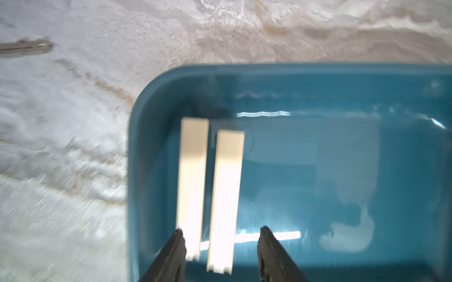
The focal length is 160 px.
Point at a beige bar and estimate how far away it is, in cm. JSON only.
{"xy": [229, 138], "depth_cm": 15.1}
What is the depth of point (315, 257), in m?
0.191
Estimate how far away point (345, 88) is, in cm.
14.4
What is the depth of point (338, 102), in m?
0.175
